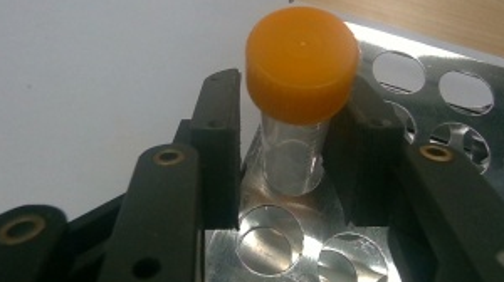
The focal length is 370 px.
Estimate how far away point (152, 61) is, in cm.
21.9
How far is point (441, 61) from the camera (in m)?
0.19
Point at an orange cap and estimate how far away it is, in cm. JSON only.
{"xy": [301, 49], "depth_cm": 6.1}
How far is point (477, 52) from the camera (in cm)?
23.3
